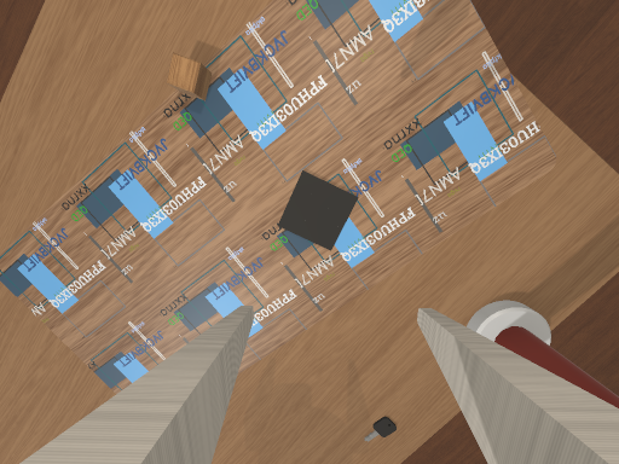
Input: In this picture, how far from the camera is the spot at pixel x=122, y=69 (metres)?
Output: About 0.271 m.
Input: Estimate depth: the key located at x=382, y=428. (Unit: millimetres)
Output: Somewhere near 352 mm.
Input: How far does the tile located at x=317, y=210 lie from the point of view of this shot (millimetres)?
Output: About 291 mm from the camera.
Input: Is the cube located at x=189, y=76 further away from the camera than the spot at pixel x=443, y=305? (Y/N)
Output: N.
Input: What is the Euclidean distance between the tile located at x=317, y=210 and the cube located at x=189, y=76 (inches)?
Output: Looks like 7.2 in.
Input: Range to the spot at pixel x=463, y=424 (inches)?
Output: I'd say 55.8 in.
